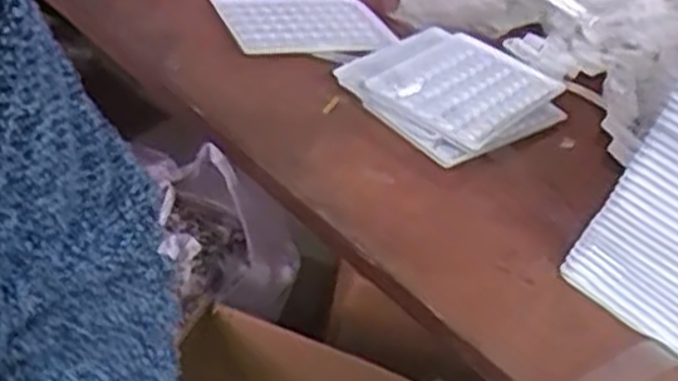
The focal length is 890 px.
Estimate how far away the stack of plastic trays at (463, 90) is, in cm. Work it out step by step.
Edges: (334, 72), (564, 115)
Actual span ≈ 17.0 cm
Apparent span = √((564 - 334)² + (115 - 72)²) = 234 px
Distance = focal length · actual span / apparent span = 890 · 17.0 / 234 = 64.7 cm
